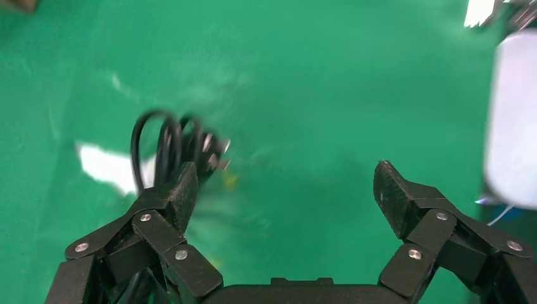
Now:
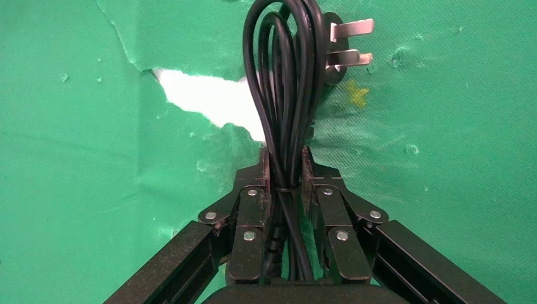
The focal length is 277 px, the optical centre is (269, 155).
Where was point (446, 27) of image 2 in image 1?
[287, 144]
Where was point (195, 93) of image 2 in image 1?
[107, 167]
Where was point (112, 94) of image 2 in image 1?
[30, 160]
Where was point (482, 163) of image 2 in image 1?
[309, 237]
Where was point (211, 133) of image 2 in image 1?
[115, 202]
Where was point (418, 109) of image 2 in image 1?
[269, 195]
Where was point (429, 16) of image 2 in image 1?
[277, 135]
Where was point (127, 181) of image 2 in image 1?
[26, 238]
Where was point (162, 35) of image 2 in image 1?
[87, 120]
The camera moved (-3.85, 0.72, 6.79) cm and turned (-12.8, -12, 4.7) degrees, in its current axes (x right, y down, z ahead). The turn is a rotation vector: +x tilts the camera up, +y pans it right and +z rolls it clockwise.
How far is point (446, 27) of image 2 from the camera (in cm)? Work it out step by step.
Match in image 1: (287, 144)
Lens distortion: small
Without the rotation = (287, 144) rotated by (12.8, 12, -4.7) degrees = (345, 75)
Shift in x = 345 − 446 = -101 px
Pixels from centre = 345 − 269 = 76 px
Depth = (focal length × move right − pixels from centre × move ahead) ÷ shift = (277 × (-3.85) − 76 × 6.79) ÷ (-101) = (-1066.45 − 516.04) ÷ (-101) = -1582.49 ÷ (-101) = 15.7 cm
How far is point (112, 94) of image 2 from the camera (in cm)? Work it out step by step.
Match in image 1: (30, 160)
Lens distortion: small
Without the rotation = (30, 160) rotated by (12.8, 12, -4.7) degrees = (113, 116)
Shift in y = 116 − 94 = 22 px
Pixels from centre = 116 − 155 = -39 px
Depth = (focal length × move down − pixels from centre × move ahead) ÷ shift = (277 × 0.72 − (-39) × 6.79) ÷ 22 = (199.44 − (-264.81)) ÷ 22 = 464.25 ÷ 22 = 21.1 cm
